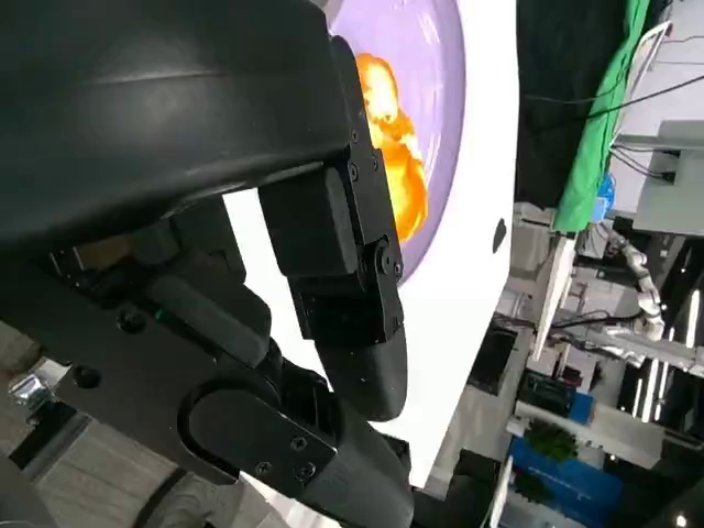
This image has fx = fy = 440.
The range from the camera to the spot at (447, 146) is thirty-four centimetres.
Relative to the camera, the spot at (446, 113) sits at a depth of thirty-three centimetres.
